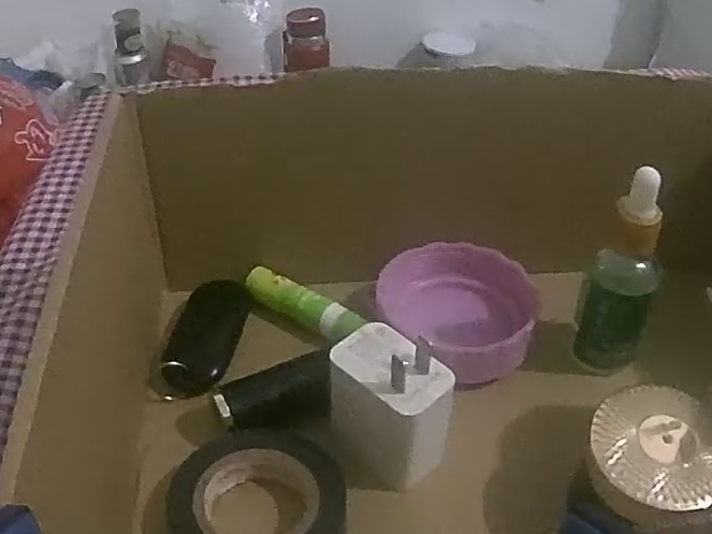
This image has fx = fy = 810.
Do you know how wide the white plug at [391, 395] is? Approx. 5.8 centimetres
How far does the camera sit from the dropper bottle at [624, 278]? Approx. 31.0 centimetres
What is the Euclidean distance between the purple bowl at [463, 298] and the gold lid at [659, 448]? Approx. 13.4 centimetres
